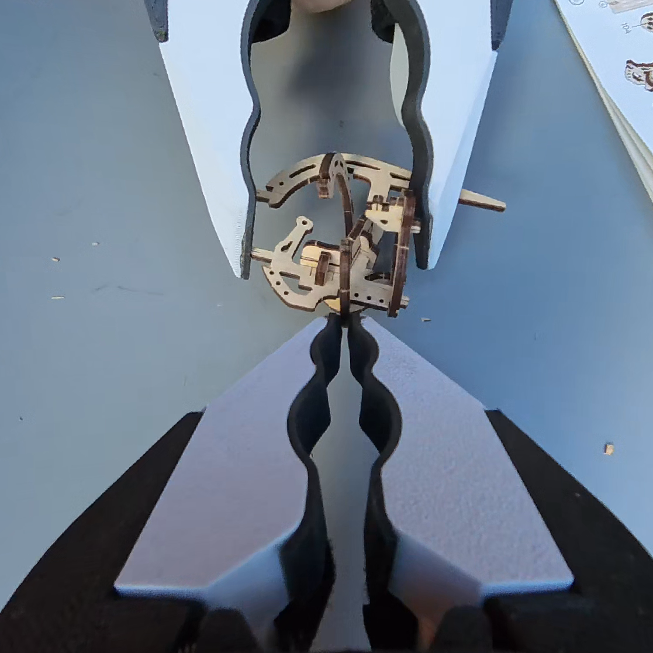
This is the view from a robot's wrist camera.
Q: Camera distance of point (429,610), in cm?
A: around 6.7cm
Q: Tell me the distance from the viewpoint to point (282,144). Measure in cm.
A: around 20.6cm
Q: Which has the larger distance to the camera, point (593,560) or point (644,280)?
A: point (644,280)
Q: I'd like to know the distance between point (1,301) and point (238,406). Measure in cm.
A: around 14.7cm
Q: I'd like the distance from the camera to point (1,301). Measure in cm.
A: around 19.4cm
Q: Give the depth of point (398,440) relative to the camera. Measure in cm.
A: around 8.7cm
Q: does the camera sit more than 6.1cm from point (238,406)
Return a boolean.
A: true
